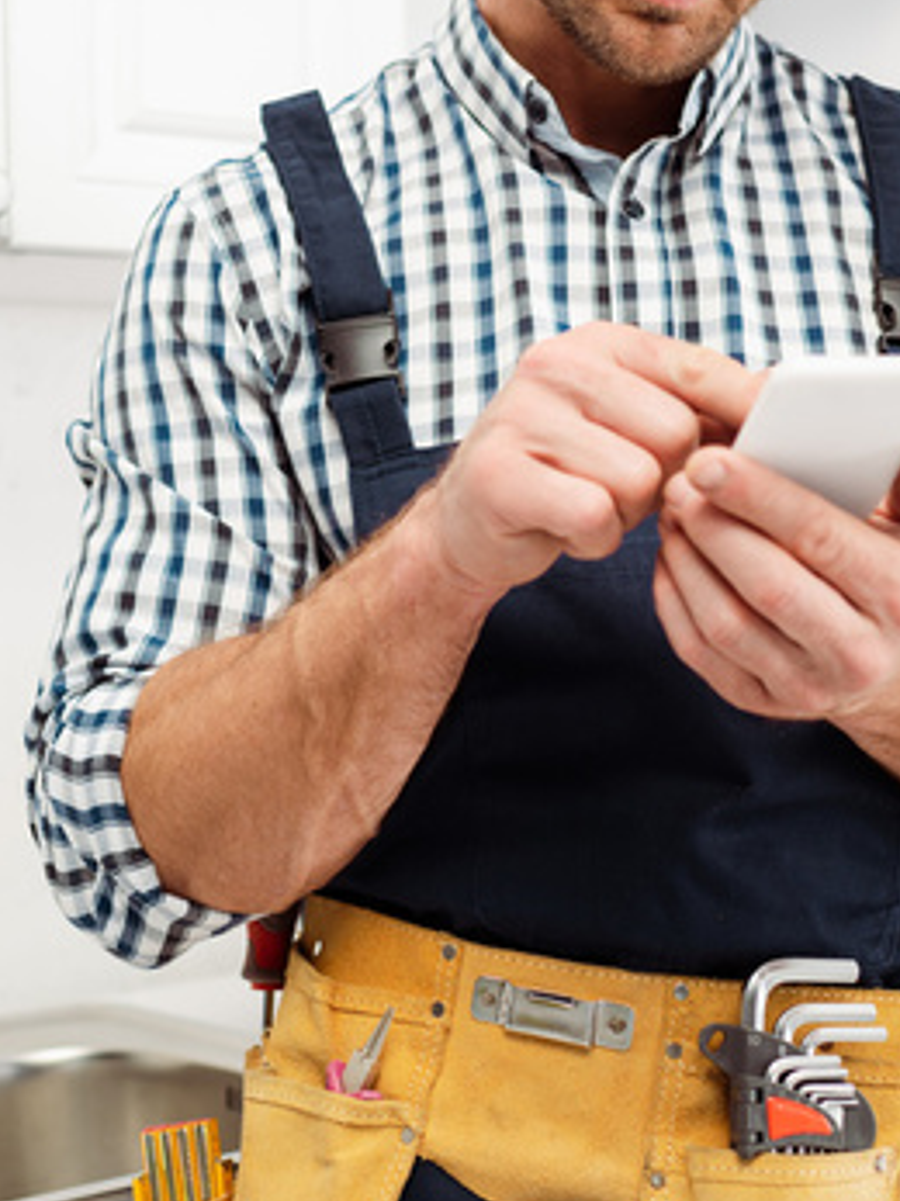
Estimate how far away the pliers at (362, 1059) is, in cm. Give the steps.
Edge pixels: (389, 1008), (362, 1097)
Real size parallel to the image plane ≈ 4.0 cm
Size in the image = sqrt((389 - 362)^2 + (1097 - 1008)^2) = 93 px
Focal length ≈ 2250 px
Distance = focal length * real size / size in the image = 2250 * 4.0 / 93 = 96.8 cm
